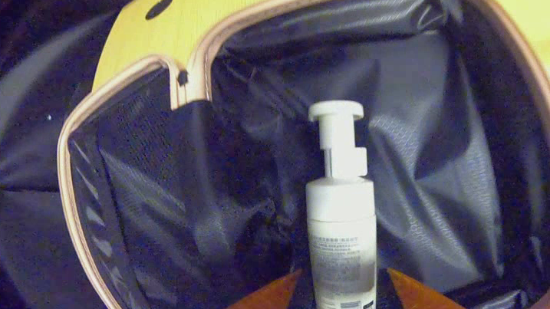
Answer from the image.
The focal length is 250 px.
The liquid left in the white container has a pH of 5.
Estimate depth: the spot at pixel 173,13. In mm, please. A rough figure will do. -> 296
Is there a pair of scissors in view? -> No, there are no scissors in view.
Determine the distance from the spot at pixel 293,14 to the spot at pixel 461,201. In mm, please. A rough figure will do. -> 206
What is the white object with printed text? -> a pump bottle
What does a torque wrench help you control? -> It helps you control how tightly a bolt or nut is turned.
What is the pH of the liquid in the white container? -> The liquid has a pH of 5.
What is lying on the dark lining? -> a white pump bottle
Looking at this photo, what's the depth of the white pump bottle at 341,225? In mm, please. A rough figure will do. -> 114
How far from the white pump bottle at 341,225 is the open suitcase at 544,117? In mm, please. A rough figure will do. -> 155
